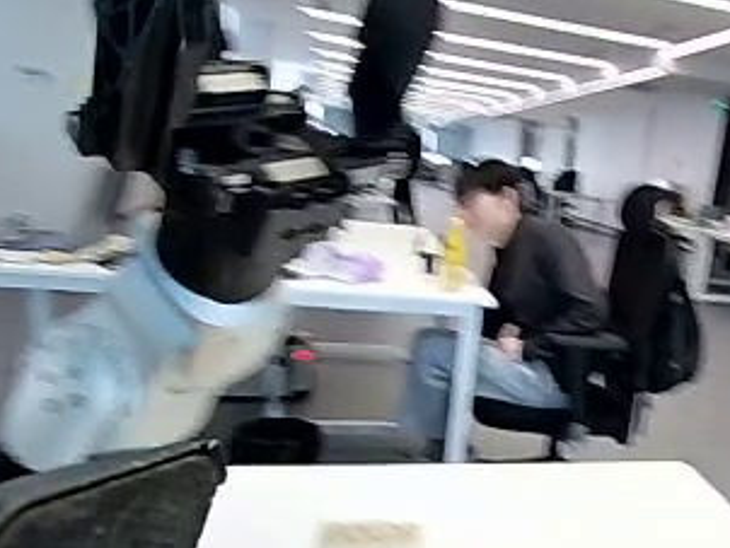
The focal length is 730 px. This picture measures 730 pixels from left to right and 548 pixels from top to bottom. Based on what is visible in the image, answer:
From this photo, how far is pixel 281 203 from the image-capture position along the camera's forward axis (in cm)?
35.9

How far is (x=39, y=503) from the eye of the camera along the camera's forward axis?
0.073m

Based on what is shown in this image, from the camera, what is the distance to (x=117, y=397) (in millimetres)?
361

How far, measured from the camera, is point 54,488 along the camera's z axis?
2.98 inches

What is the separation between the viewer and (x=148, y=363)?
375mm

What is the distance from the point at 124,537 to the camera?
82 mm

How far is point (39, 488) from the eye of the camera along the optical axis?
0.075 metres
